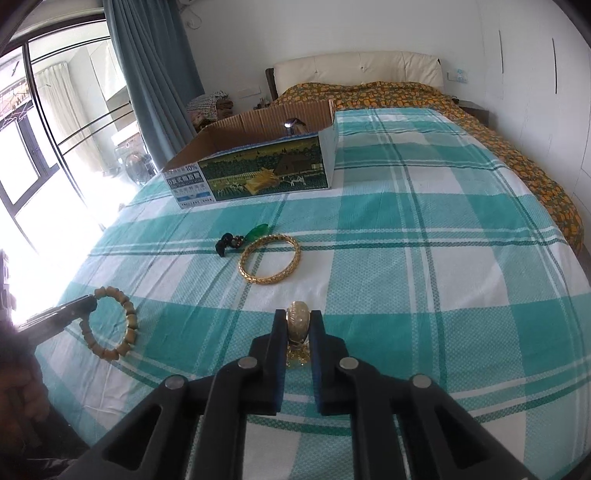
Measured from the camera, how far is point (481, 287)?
16.5 centimetres

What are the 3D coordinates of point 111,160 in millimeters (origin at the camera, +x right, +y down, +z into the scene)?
(-2305, -1036, 2212)

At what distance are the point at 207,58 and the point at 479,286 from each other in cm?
295.8

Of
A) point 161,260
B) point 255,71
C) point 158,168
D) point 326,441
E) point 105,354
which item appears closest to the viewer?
point 326,441

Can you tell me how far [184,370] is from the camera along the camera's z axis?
0.173 metres

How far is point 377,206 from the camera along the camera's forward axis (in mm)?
279

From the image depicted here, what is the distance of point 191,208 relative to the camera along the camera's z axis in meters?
0.389

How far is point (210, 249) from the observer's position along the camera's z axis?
0.952ft

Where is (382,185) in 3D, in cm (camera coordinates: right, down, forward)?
(12.0, -7.6, 30.9)

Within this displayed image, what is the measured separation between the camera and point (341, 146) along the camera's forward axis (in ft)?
1.440

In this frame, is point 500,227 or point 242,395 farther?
point 500,227

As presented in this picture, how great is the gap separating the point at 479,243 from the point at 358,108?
184.8 centimetres

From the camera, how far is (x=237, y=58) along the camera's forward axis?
6.340ft

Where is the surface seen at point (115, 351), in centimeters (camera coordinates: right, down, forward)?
(-19.8, 11.8, 18.2)

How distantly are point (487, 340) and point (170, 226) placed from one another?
0.444 m

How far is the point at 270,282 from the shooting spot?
0.745ft

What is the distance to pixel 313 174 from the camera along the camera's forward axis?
0.316m

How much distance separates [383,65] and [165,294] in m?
2.418

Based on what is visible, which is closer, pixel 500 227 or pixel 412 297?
pixel 412 297

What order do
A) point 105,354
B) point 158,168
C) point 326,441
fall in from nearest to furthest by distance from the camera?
point 326,441
point 105,354
point 158,168

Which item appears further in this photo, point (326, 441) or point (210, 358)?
point (210, 358)

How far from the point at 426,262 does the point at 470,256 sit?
0.052 metres

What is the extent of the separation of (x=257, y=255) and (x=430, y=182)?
0.257m
